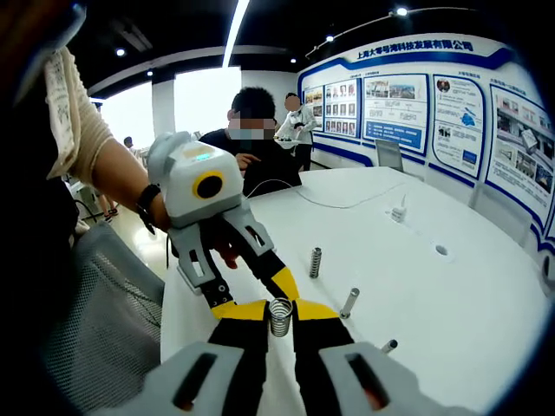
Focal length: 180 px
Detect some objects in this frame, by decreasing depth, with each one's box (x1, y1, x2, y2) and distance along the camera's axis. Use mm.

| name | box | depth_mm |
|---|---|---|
| gray mesh chair | [375, 140, 404, 172] | 1701 |
| laptop | [241, 140, 302, 197] | 624 |
| white power adapter | [391, 195, 407, 223] | 430 |
| metal bolt | [340, 288, 360, 319] | 214 |
| black wristwatch | [136, 184, 160, 234] | 188 |
| metal bolt | [381, 339, 398, 354] | 125 |

